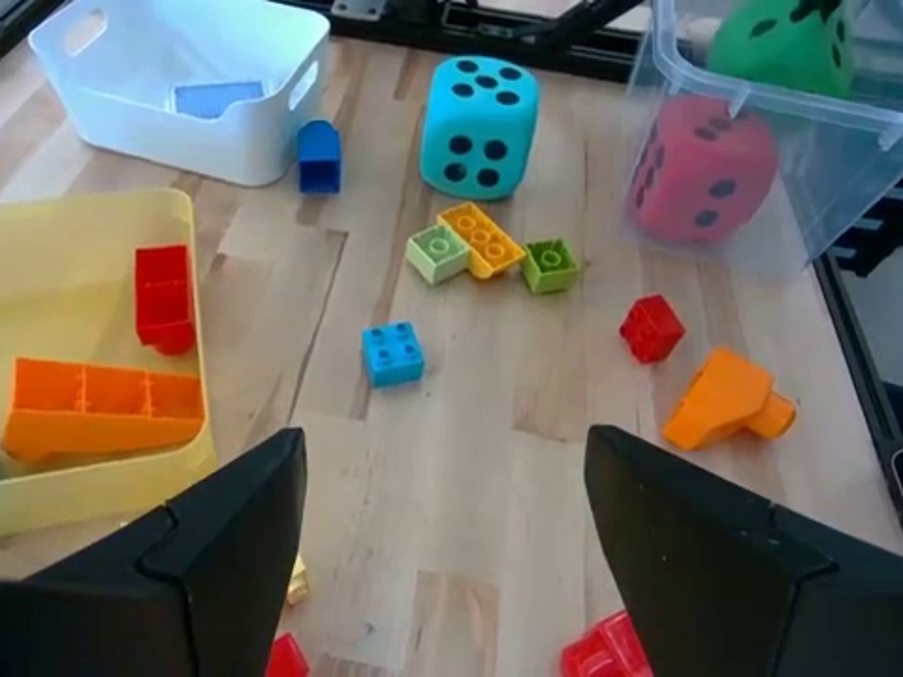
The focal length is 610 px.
(1) What's the remaining forward stroke to the red block at [651, 330]? Measure in mm. Answer in a sentence.
Solution: Depth-wise, along the approach, the red block at [651, 330] lies in front of the fingers by 274 millimetres.
(2) Tell me the gap between the fingertips and the blue block at [394, 356]. Measure in mm. Answer in a sentence.
Solution: From the end effector fingertips to the blue block at [394, 356] it is 263 millimetres.
(3) Is the target, the teal die at [480, 115], left or right of where the fingers are? Answer in a sentence.
Solution: Relative to my fingers, the teal die at [480, 115] is on my right.
(4) Distance from the jaw tips to the teal die at [480, 115] along the approach axis? Measure in mm. Answer in a sentence.
Solution: Counting only the direction the gripper points, the teal die at [480, 115] is ahead of the jaw tips by 366 millimetres.
(5) Lateral offset, tool tip to the red block at [651, 330]? Measure in mm. Answer in a sentence.
Solution: Taken left-right from the claw, the red block at [651, 330] is located 153 millimetres right.
(6) Tell me whether the hand should shift up or down, as the wrist camera sees it, to point at the teal die at [480, 115]. Answer in a sentence.
Solution: In the camera picture, the jaws need to travel toward the teal die at [480, 115] by going up.
